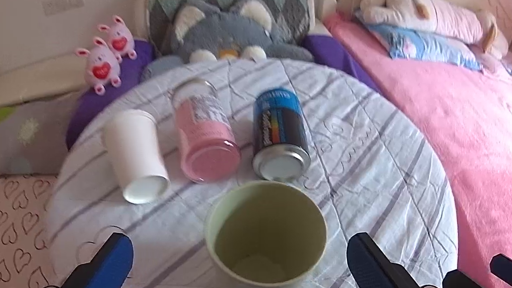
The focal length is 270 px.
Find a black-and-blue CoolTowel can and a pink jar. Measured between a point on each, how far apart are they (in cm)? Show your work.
Black-and-blue CoolTowel can: pixel (282, 157), depth ~ 28.2 cm
Pink jar: pixel (210, 155), depth ~ 28.7 cm
Gap in the image plane ~ 7.4 cm
Depth gap = 28.7 - 28.2 = 0.5 cm
Total distance = sqrt(gap in the image plane**2 + depth gap**2) = sqrt(7.4**2 + 0.5**2) = 7.4 cm
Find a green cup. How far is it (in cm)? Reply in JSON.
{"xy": [265, 231], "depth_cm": 22.4}
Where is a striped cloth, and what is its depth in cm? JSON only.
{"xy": [376, 177], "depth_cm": 31.2}
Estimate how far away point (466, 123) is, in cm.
62.0
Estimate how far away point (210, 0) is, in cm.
93.6
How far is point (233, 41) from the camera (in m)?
0.901
